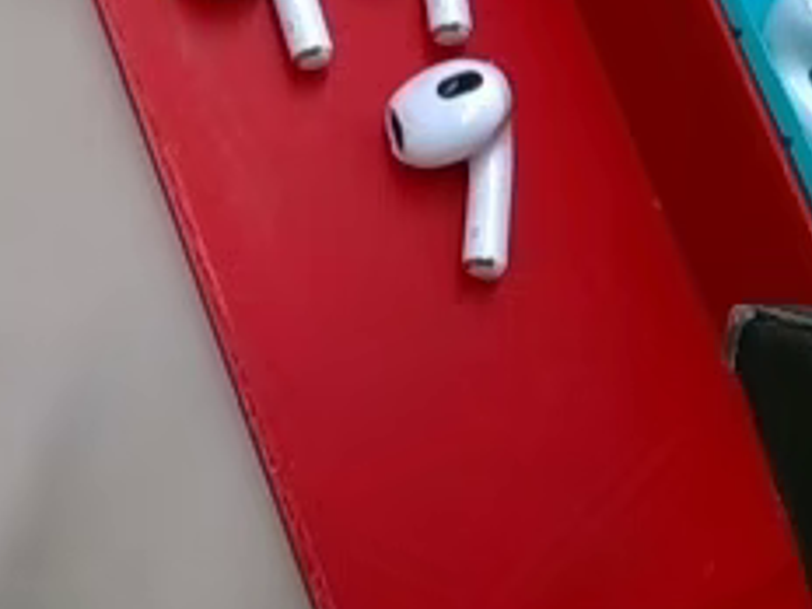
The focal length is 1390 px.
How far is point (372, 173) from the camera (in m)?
0.201
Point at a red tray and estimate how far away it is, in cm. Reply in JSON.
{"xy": [512, 467], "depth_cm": 19.2}
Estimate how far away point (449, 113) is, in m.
0.194
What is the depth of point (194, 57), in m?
0.201
